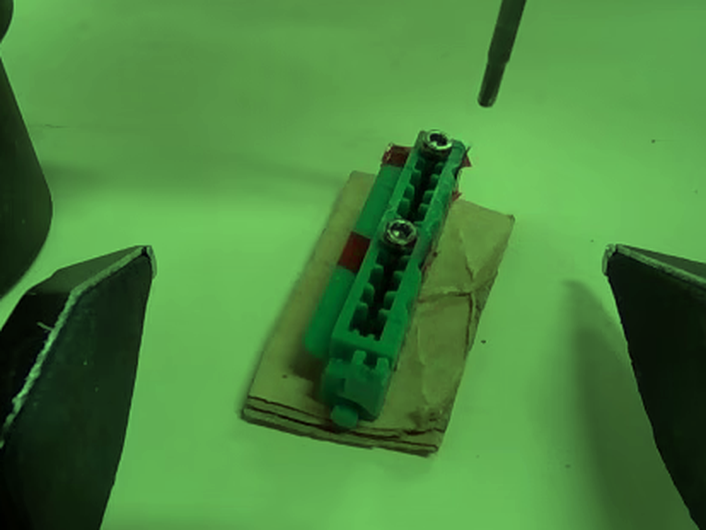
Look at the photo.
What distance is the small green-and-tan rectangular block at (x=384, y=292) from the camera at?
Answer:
3.7 inches
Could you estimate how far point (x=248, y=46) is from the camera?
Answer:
5.8 inches
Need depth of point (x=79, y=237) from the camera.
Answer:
4.4 inches
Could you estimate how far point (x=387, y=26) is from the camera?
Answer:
6.2 inches
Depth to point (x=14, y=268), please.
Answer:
4.1 inches
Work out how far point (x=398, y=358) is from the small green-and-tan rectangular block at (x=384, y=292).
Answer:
0.4 inches
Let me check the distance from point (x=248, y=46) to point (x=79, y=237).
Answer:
2.4 inches
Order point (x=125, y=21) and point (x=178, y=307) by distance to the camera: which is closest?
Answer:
point (x=178, y=307)
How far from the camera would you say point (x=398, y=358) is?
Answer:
3.8 inches
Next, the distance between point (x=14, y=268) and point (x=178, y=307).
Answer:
1.1 inches
